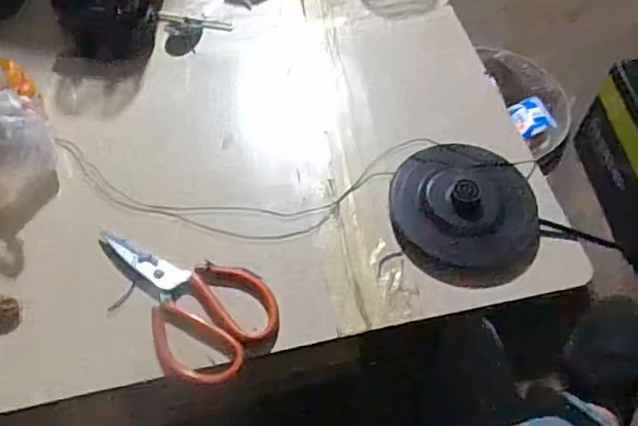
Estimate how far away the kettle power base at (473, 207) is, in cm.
59.8
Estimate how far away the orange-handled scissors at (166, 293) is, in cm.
56.8
